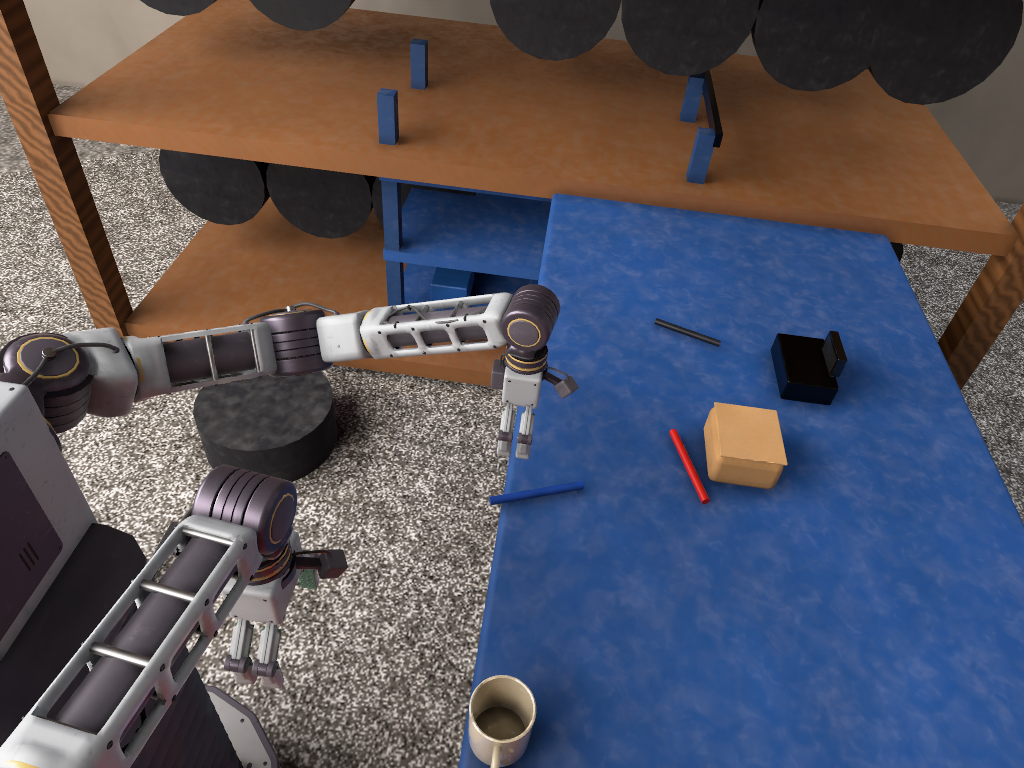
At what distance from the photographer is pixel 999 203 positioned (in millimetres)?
4214

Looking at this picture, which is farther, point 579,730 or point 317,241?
point 317,241

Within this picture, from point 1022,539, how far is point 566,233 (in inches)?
49.65

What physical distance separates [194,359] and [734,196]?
1647 millimetres

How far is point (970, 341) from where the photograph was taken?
2340mm

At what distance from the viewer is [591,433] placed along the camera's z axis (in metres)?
1.49

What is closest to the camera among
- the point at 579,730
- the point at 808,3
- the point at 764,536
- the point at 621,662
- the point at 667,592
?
the point at 579,730

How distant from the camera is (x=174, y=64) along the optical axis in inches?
100.71

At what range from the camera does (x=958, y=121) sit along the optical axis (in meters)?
3.95

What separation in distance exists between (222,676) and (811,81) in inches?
98.50

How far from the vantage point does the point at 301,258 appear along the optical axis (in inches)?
124.53

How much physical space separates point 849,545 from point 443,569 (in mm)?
1227

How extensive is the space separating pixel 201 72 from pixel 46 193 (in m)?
0.65

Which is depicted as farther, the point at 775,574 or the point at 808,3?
the point at 808,3

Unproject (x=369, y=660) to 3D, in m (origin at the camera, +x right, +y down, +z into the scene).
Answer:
(-0.386, 0.749, 1.987)

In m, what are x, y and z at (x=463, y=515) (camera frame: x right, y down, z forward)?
(-0.156, 0.422, 2.357)

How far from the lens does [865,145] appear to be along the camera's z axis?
8.169 feet

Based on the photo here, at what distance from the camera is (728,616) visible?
1.21 metres

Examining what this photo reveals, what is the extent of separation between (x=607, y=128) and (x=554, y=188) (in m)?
0.41

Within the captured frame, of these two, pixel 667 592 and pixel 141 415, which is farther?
pixel 141 415

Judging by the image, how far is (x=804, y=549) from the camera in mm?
1321

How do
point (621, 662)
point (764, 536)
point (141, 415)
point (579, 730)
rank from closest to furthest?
point (579, 730), point (621, 662), point (764, 536), point (141, 415)

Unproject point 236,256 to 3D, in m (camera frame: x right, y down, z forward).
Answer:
(-1.178, -0.545, 3.139)
